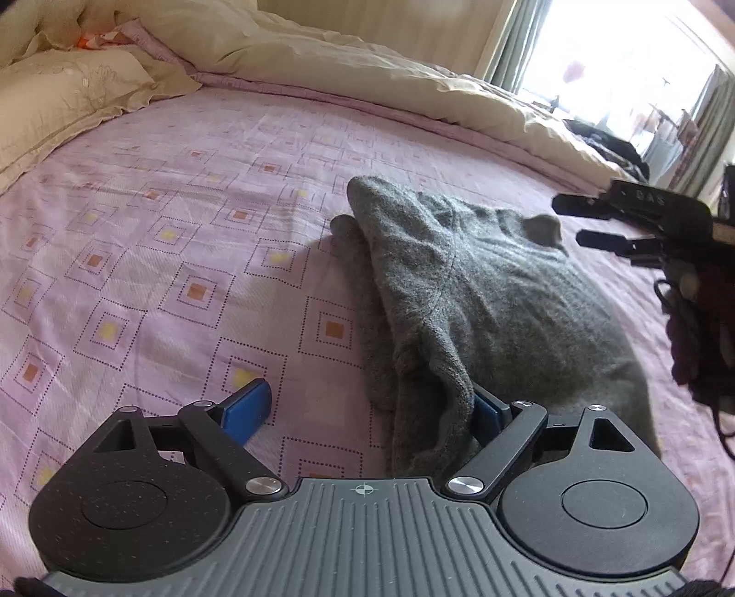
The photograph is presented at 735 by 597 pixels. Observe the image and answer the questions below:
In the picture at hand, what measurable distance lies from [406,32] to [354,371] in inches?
85.16

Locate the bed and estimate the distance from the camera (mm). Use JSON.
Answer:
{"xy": [161, 229], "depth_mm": 203}

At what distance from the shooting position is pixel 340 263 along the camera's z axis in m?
0.22

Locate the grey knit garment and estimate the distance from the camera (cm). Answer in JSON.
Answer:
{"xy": [483, 294], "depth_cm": 17.4}

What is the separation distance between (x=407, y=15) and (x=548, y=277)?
6.938 feet

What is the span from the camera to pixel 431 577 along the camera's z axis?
3.8 centimetres

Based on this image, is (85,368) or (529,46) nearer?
(85,368)

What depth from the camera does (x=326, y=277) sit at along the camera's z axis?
21.0cm

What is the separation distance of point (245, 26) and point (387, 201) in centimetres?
68.7

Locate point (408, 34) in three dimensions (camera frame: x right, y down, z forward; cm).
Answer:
(26.9, -161.4, 154.3)

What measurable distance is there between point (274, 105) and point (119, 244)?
0.40 meters

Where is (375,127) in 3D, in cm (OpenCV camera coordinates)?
(2.0, -28.1, 48.7)

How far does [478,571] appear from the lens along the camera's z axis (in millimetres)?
38

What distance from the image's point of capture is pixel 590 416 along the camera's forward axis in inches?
3.21

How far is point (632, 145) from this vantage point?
0.88m

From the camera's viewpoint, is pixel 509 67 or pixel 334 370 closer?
pixel 334 370

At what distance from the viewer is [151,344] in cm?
14.6

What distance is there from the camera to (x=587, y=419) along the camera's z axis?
0.261 feet

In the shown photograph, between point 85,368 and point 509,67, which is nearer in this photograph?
point 85,368
